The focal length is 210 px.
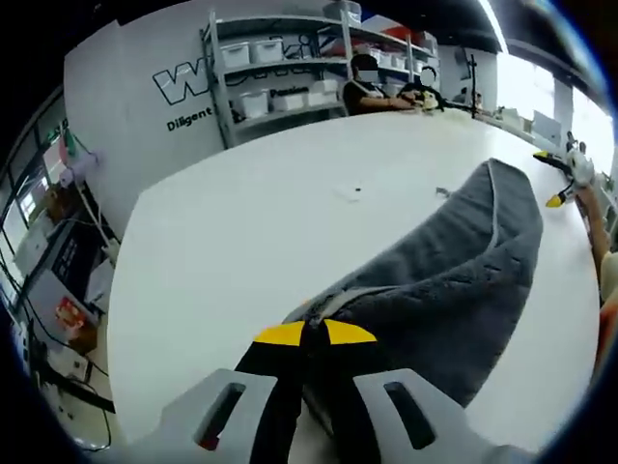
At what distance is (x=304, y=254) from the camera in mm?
248

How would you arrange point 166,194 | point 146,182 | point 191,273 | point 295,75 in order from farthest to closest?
point 295,75, point 146,182, point 166,194, point 191,273

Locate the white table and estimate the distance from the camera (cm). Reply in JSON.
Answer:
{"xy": [240, 232], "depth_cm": 29.5}

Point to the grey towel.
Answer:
(454, 281)

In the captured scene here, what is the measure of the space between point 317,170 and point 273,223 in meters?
0.187

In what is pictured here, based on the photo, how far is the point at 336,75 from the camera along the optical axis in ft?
7.763

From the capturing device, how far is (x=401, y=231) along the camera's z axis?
258 mm

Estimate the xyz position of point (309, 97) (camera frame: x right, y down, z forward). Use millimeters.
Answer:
(-39, -1467, 1883)

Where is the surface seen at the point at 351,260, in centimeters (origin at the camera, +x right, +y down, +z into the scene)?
(4.5, 3.3, 23.2)

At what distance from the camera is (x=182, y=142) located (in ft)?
5.873

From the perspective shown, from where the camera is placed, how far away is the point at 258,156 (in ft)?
1.848

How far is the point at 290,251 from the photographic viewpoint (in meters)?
0.254

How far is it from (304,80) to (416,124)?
2216mm

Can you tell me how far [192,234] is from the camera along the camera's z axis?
30.9 cm

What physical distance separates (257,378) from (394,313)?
0.407ft

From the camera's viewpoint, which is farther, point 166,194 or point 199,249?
point 166,194

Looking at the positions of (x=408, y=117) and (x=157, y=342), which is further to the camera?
(x=408, y=117)

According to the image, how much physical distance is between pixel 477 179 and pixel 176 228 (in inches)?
25.45

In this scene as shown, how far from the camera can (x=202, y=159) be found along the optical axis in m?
2.031
